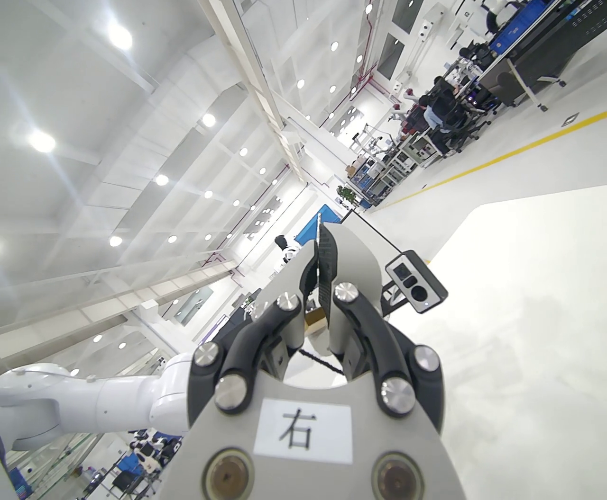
(1) how far apart the spot at pixel (x=148, y=388) and the spot at pixel (x=240, y=369)
A: 51 centimetres
B: 89 centimetres
Solution: A
(2) how far apart the spot at pixel (x=247, y=254) and the spot at pixel (x=288, y=221)
A: 170 centimetres
B: 54 centimetres
C: 30 centimetres
D: 96 centimetres
Solution: A
(3) how far apart the spot at pixel (x=131, y=386) and the spot at pixel (x=345, y=465)
A: 30 centimetres
B: 56 centimetres
C: 198 centimetres
D: 105 centimetres
Solution: B
(4) What's the camera's distance to the spot at pixel (x=288, y=221)?
A: 3245 centimetres
B: 1506 centimetres
C: 699 centimetres
D: 324 centimetres
Solution: C
(5) Of the two, the spot at pixel (x=281, y=228) and the spot at pixel (x=148, y=388), which one is farther back?
A: the spot at pixel (x=148, y=388)
B: the spot at pixel (x=281, y=228)
Solution: B
